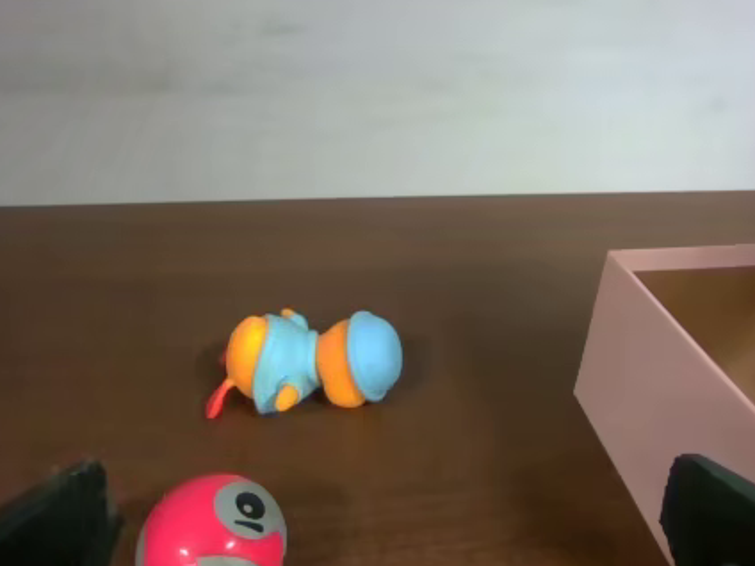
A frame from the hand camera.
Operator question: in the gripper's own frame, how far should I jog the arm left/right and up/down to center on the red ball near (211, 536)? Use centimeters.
Shift 6.8 cm left and 10.6 cm down.
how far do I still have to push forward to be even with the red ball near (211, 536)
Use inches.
Approx. 3.1 in.
